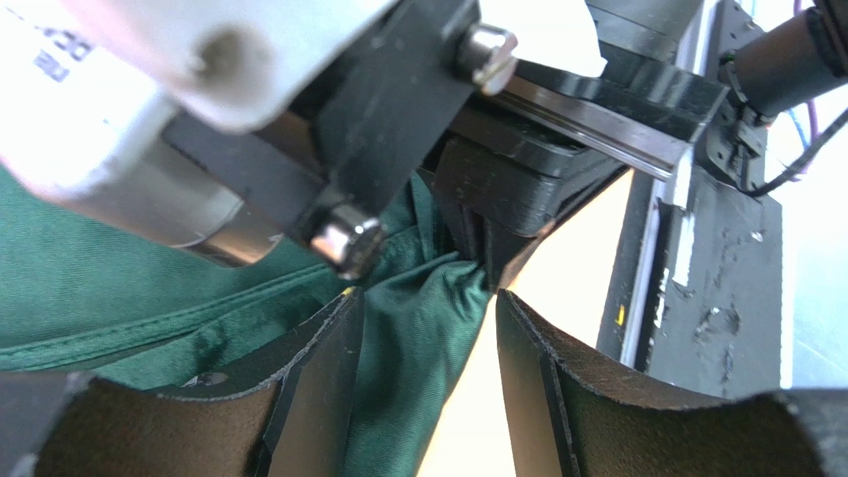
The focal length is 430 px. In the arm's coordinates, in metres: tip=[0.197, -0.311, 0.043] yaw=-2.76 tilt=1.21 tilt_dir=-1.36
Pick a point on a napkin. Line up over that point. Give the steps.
Napkin: at (423, 338)
Where the gripper would land: (403, 306)
Offset right in the picture ≈ 0.007 m
Offset up in the picture ≈ -0.012 m
Picture right, in the arm's axes = (cos(yaw), sin(yaw)) = (cos(-2.76), sin(-2.76)) = (-0.928, -0.372)
Picture up, in the arm's axes = (-sin(yaw), cos(yaw)) = (0.372, -0.928)
Move = offset right * picture right + offset up * picture up = 0.007 * (-0.928, -0.372) + (-0.012) * (0.372, -0.928) = (-0.011, 0.009) m
New position = tip + move = (0.197, -0.311) + (-0.011, 0.009) = (0.186, -0.302) m
Length of the move = sqrt((-0.011)^2 + 0.009^2) = 0.014 m
Lined up before moving (within 0.02 m)? 0.014 < 0.02, so yes
